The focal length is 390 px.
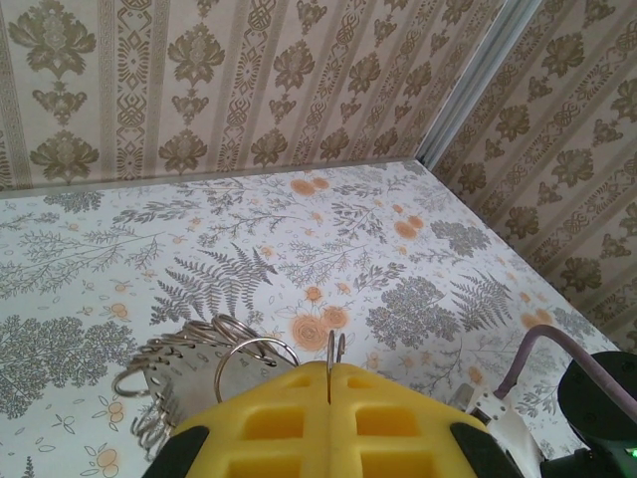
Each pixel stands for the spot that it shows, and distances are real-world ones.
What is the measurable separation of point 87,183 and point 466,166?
2.353ft

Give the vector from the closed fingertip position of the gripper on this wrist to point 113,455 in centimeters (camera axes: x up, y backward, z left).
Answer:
(-12.8, -19.5, 15.8)

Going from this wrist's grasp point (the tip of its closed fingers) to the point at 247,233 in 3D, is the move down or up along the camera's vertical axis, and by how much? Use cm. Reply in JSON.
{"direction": "up", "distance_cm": 4.2}

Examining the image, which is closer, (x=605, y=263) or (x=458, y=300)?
(x=458, y=300)

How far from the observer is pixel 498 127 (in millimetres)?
778

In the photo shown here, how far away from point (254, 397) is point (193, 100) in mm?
495

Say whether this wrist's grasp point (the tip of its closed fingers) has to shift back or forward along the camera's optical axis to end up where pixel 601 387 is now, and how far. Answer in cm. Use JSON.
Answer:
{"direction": "forward", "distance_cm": 13.0}

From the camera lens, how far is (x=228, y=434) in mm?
62

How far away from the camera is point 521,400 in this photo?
46.8 centimetres

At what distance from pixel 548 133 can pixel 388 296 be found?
1.529 feet

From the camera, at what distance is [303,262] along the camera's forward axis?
0.504m

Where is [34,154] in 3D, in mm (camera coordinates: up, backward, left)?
(96, -435, 326)

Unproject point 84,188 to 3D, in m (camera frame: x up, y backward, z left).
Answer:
(0.063, -0.475, 0.294)

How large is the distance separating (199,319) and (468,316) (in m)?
0.364

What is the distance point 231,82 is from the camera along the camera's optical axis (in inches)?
19.95

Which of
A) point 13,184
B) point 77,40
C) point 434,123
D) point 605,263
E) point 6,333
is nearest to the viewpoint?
point 6,333

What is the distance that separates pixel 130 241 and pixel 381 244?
343 millimetres

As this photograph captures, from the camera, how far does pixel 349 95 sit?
0.647 m

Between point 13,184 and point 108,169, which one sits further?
point 108,169

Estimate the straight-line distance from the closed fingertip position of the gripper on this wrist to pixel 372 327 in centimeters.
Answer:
38.5

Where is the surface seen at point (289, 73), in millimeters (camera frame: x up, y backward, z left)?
(236, -548, 46)

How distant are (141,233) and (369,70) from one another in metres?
0.434

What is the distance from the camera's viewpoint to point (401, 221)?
2.148 feet

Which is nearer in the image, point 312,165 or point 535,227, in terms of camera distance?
point 312,165

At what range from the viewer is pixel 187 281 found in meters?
0.422

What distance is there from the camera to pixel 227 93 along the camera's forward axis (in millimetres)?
516

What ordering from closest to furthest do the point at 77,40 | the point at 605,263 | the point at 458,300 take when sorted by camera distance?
the point at 77,40 → the point at 458,300 → the point at 605,263
